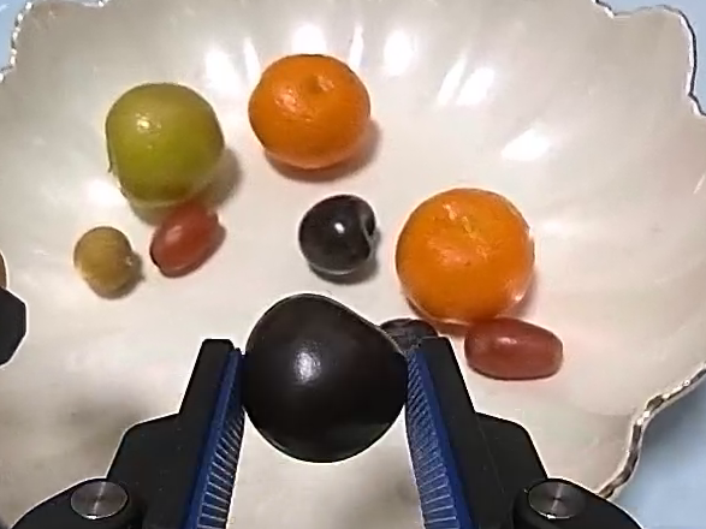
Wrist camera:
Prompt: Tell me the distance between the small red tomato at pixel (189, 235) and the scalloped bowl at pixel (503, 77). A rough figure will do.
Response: 14 centimeters.

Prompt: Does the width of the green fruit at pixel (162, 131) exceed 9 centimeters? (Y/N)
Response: N.

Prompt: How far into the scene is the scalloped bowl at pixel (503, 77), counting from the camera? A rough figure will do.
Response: 29 centimeters.

